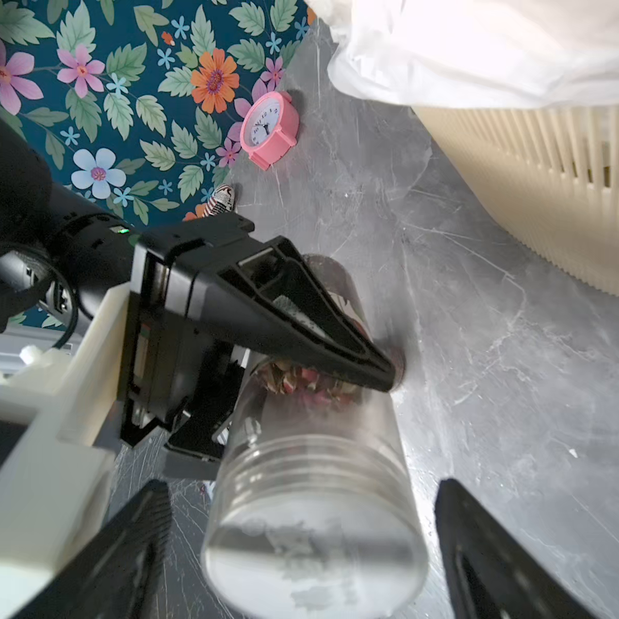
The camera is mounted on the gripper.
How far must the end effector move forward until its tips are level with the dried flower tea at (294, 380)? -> 43 millimetres
